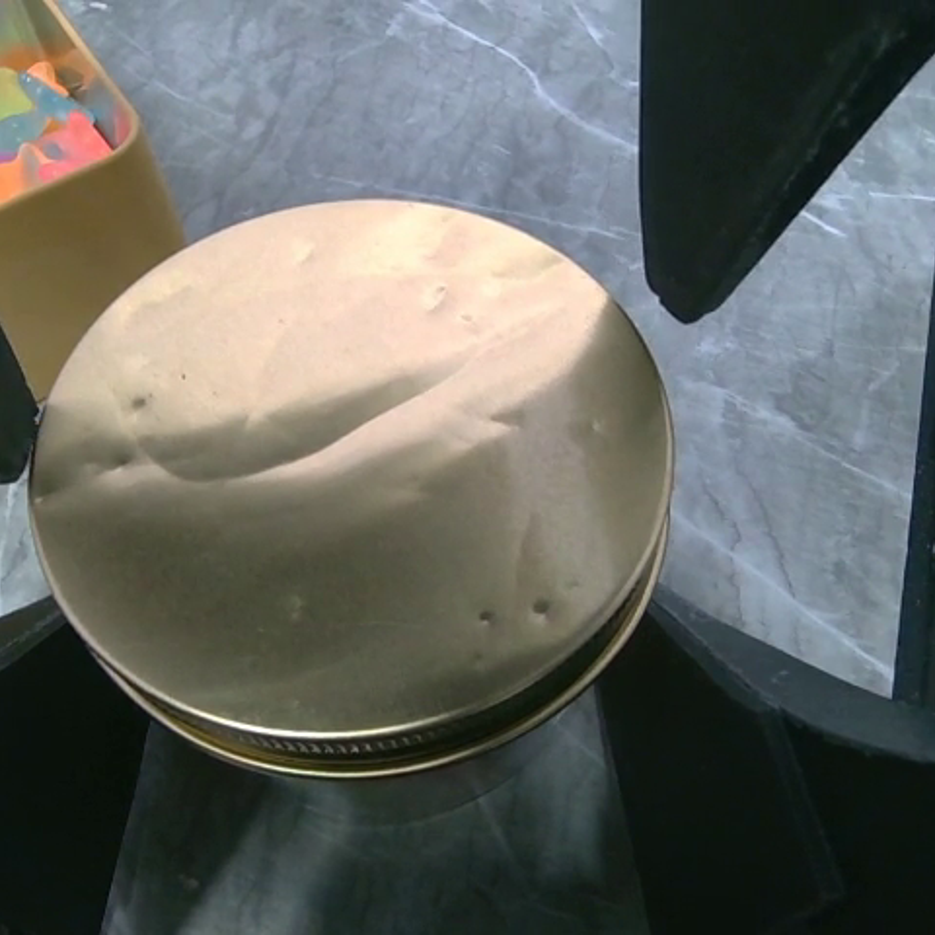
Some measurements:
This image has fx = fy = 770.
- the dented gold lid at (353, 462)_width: 8 cm
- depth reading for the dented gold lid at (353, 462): 9 cm
